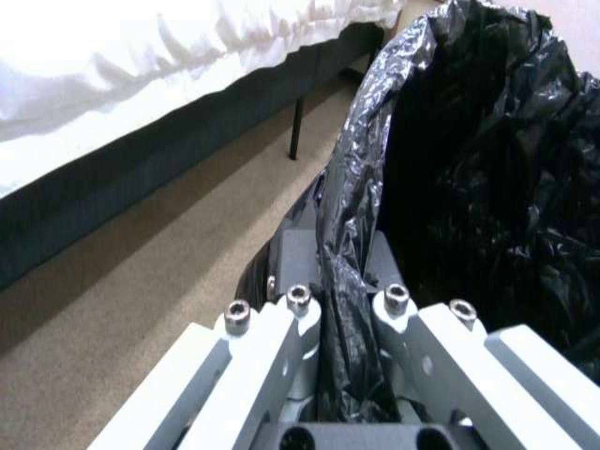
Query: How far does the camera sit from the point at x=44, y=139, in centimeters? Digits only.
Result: 27.0
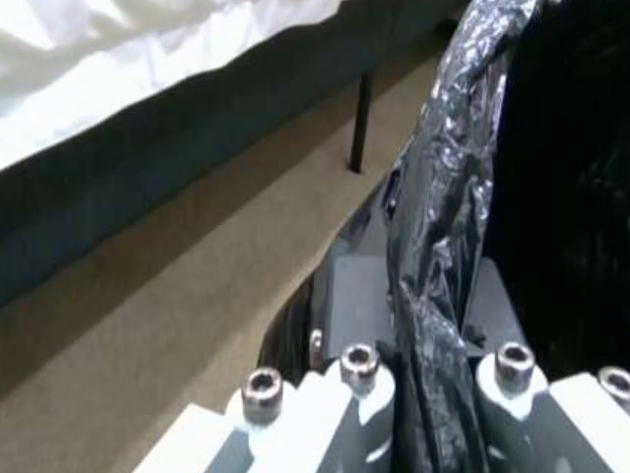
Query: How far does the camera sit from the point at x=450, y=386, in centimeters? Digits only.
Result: 8.7
